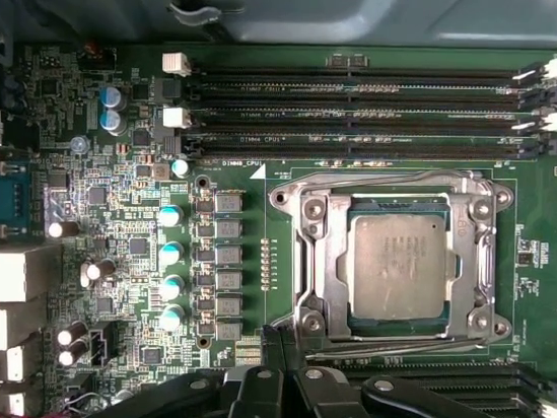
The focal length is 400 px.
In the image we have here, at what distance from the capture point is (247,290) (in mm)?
169

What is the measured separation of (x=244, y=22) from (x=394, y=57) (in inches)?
2.54

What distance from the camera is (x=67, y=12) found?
0.136 metres

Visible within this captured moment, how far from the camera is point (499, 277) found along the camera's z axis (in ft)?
0.584

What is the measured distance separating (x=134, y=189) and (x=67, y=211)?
2.9 centimetres

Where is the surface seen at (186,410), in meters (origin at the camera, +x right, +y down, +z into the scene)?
(-0.022, 0.049, 0.096)

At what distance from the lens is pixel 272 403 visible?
92 millimetres

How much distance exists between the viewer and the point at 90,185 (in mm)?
163

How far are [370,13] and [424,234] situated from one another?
0.088 meters

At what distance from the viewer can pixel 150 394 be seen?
0.314 ft

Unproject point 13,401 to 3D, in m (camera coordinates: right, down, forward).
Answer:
(-0.102, 0.074, 0.148)

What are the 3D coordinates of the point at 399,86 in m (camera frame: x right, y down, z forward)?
(0.050, -0.051, 0.170)

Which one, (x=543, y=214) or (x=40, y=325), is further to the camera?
(x=543, y=214)

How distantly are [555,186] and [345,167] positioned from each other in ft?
0.305

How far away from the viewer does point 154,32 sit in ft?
0.518

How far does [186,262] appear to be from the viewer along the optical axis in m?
0.167

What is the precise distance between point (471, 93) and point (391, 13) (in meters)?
0.053

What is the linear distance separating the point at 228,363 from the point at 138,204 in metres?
0.078

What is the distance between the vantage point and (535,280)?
179 millimetres

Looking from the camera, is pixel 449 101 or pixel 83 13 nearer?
pixel 83 13
